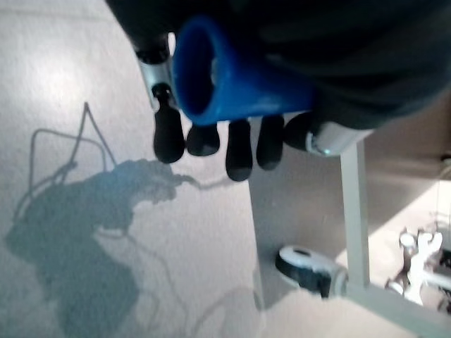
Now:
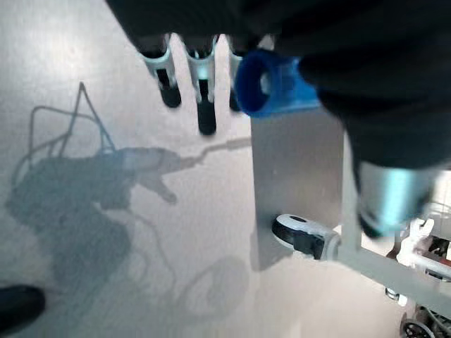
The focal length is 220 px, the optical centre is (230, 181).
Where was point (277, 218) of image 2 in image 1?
[280, 252]
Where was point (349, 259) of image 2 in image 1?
[358, 296]
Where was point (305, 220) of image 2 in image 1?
[309, 253]
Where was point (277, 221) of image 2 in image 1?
[280, 256]
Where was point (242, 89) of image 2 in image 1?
moved
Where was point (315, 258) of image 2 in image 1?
[322, 295]
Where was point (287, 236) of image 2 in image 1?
[291, 273]
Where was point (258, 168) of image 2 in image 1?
[256, 202]
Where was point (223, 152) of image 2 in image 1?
[219, 190]
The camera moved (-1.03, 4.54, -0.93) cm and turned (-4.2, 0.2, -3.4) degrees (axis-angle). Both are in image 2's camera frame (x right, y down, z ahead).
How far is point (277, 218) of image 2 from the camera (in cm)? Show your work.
In image 1: (280, 252)
Lens distortion: small
With the camera's turn undone = (280, 252) rotated by (4.2, -0.2, 3.4) degrees = (274, 237)
Parallax in y = 237 - 218 = 19 px
Pixels from centre = 237 - 181 = 56 px
Depth = (focal length · move down - pixels from centre · move ahead) / parallax = (220 · 4.54 - 56 · (-0.93)) / 19 = (998.8 - (-52.08)) / 19 = 1050.88 / 19 = 55.3 cm
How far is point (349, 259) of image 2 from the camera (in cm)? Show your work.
In image 1: (358, 296)
Lens distortion: small
With the camera's turn undone = (358, 296) rotated by (4.2, -0.2, 3.4) degrees = (346, 283)
Parallax in y = 283 - 259 = 24 px
Pixels from centre = 283 - 181 = 102 px
Depth = (focal length · move down - pixels from centre · move ahead) / parallax = (220 · 4.54 - 102 · (-0.93)) / 24 = (998.8 - (-94.86)) / 24 = 1093.66 / 24 = 45.6 cm
